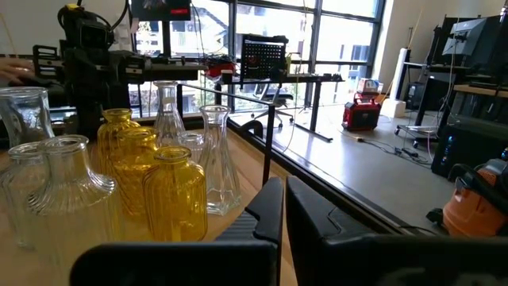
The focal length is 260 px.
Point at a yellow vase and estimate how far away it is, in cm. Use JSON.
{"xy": [173, 181], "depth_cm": 24.6}
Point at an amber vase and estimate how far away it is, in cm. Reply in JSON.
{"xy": [131, 158], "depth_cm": 27.2}
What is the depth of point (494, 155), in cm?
220.3
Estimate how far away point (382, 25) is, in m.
4.361
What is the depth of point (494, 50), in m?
2.798
